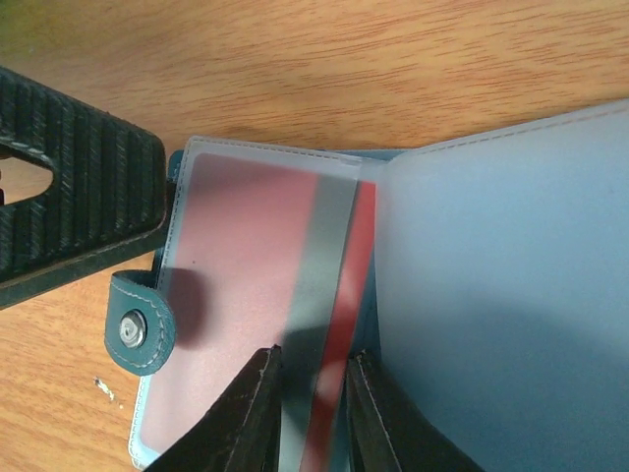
Tell me by how much pixel (65, 88) is farther from the camera than pixel (253, 445). [cm] Roughly 10.8 centimeters.
How far is pixel (121, 96) from where the picture was taken (cm)? It's about 15.2 centimeters away.
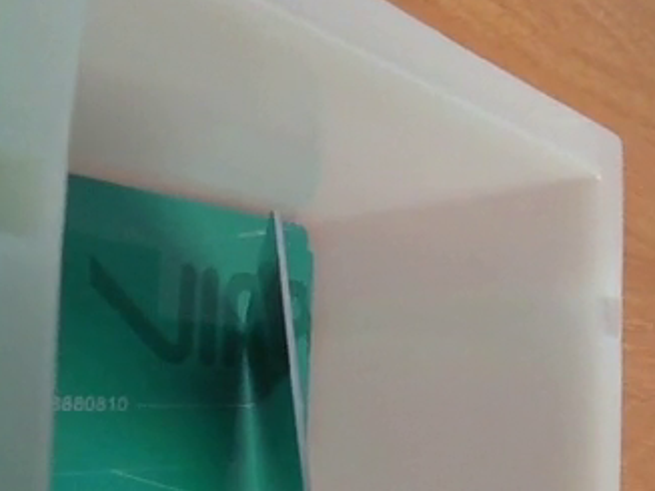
Tell me by how much pixel (85, 269) is farther from the camera than pixel (43, 129). [cm] Roughly 7.7 centimeters.
How far is pixel (509, 273) from where the picture was taken (cm)? It's about 14.5 centimeters away.
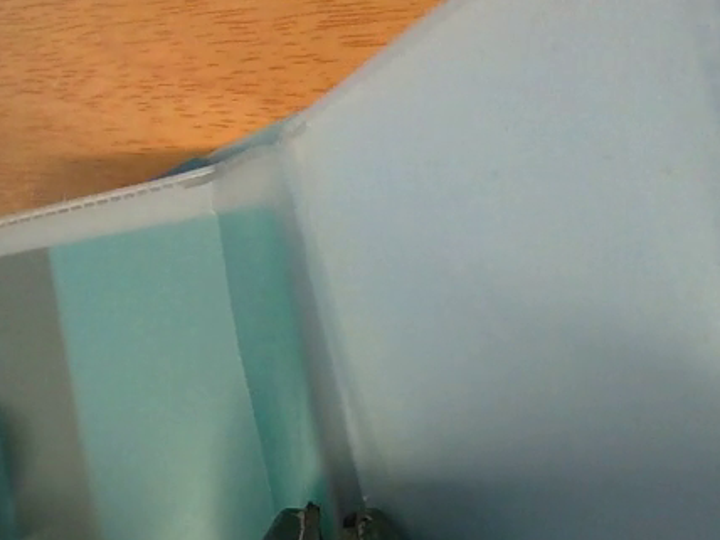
How far is pixel (349, 340) from where the picture was taken (cm)? It's about 9.1 centimeters away.
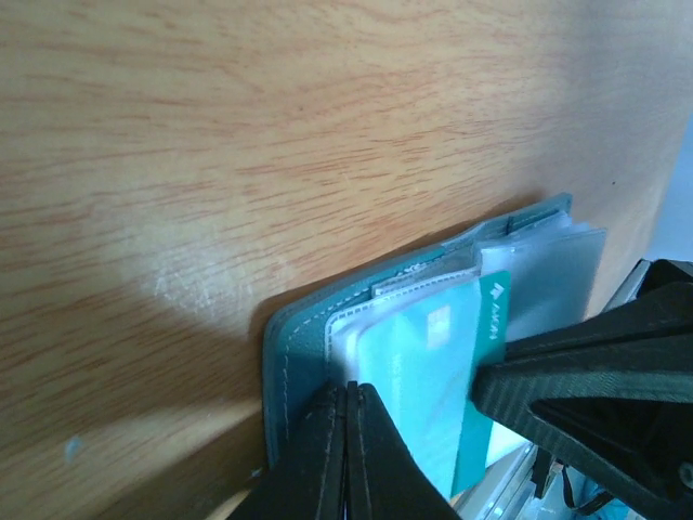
How far is pixel (534, 127) from where the picture was taken (cm)? It's about 14.9 centimeters away.
